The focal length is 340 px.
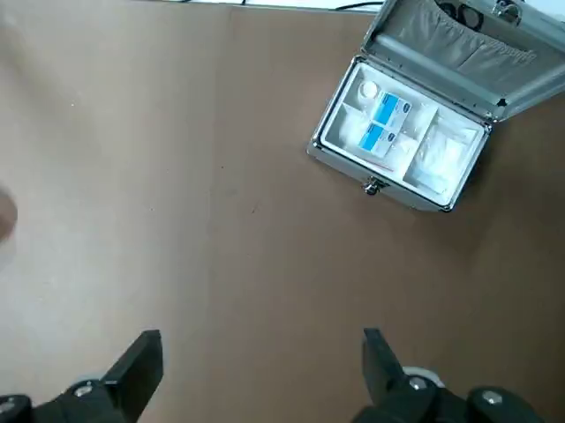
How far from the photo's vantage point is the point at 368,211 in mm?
656

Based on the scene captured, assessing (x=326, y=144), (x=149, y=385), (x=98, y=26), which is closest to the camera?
(x=149, y=385)

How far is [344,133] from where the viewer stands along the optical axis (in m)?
0.565

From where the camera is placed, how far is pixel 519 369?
67.8cm

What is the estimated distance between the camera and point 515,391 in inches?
26.78

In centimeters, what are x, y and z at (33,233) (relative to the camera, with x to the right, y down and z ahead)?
(-46.9, 3.9, 63.7)

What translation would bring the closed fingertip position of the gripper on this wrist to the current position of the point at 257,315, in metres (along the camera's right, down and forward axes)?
(-0.042, 0.144, 0.503)

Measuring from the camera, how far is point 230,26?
24.87 inches

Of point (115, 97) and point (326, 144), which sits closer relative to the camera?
point (326, 144)

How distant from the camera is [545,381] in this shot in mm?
681

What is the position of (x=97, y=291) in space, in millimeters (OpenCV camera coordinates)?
(-354, 149, 645)

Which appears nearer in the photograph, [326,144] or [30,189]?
[326,144]

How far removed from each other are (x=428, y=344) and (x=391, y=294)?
12.6 cm

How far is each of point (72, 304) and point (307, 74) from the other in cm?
62.3

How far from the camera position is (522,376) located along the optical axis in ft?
2.229

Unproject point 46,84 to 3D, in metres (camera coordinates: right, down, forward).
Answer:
(-0.438, -0.238, 0.626)

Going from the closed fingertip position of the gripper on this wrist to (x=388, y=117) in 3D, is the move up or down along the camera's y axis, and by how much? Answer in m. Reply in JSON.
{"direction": "up", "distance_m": 0.204}

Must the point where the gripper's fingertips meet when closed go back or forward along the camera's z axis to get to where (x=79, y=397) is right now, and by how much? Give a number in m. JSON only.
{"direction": "back", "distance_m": 0.063}

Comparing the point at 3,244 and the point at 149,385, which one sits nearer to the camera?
the point at 149,385

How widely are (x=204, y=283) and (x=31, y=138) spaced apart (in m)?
0.419

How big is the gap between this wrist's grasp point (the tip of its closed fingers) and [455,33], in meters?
0.473

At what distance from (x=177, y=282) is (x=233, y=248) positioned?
0.411 ft

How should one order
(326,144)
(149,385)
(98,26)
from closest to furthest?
(149,385), (326,144), (98,26)

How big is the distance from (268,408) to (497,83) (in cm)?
69.1

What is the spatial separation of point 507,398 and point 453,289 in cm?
65.1

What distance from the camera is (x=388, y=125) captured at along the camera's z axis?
1.756ft

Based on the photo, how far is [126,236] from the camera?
0.643 meters
